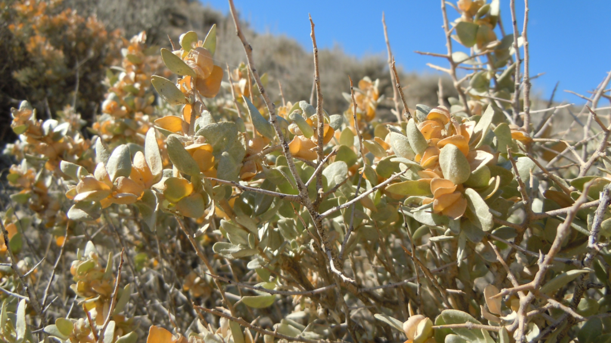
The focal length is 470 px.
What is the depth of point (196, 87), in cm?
27.4
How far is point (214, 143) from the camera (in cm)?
24.4
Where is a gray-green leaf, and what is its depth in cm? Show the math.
Location: (259, 120)
Edges: (242, 96), (273, 139)
Apparent span = √((273 - 242)² + (139 - 96)²) = 53 px
Physical span ≈ 2.9 cm
Depth = focal length · physical span / apparent span = 470 · 2.9 / 53 = 25.7 cm
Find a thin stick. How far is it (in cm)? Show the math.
Location: (317, 113)
Edges: (310, 15), (319, 196)
Apparent span = √((319 - 310)² + (196 - 15)²) = 181 px
Physical span ≈ 9.0 cm
Depth = focal length · physical span / apparent span = 470 · 9.0 / 181 = 23.4 cm
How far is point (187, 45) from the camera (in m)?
0.274
